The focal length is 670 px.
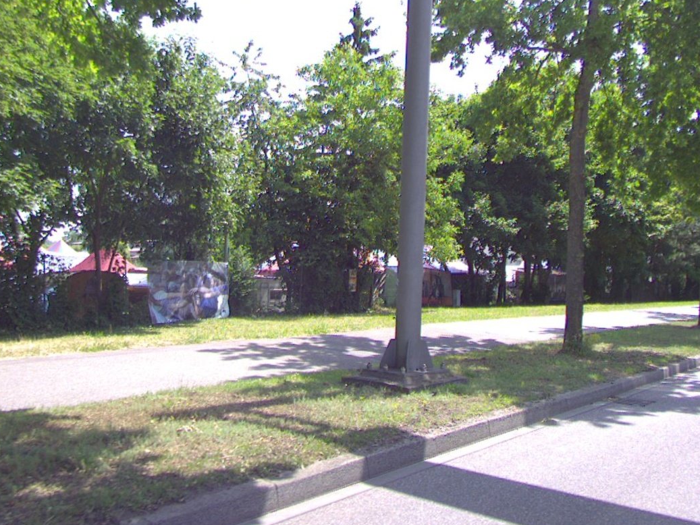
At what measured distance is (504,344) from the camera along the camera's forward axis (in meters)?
13.4

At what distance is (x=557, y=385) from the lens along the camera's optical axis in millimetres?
8797

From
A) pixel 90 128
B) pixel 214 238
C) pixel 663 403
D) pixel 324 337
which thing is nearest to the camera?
pixel 663 403

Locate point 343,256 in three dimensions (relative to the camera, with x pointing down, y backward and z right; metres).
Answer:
(-0.20, -25.86, -0.30)

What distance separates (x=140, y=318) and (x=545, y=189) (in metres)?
23.5

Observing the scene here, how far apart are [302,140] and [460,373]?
20.1 meters

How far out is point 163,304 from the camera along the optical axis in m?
17.9

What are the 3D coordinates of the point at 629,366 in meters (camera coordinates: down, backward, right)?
(1.51, -10.95, 4.16)

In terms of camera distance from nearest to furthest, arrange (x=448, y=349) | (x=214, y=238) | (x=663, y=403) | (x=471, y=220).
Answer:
(x=663, y=403) < (x=448, y=349) < (x=214, y=238) < (x=471, y=220)

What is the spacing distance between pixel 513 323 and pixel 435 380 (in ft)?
34.0

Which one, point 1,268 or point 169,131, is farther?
point 169,131

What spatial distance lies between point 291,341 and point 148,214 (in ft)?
31.9

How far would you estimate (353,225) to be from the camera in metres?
24.5

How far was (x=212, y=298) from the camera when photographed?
19662mm

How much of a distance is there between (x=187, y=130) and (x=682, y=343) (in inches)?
450

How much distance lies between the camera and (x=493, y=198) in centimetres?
3440

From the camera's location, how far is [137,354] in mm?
9616

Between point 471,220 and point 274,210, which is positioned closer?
point 274,210

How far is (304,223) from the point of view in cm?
2424

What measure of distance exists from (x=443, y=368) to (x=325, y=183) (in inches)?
638

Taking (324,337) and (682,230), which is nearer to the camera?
(324,337)

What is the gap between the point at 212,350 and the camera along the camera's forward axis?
10428mm

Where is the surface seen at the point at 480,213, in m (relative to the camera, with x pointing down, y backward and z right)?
(-2.20, -32.65, 5.93)
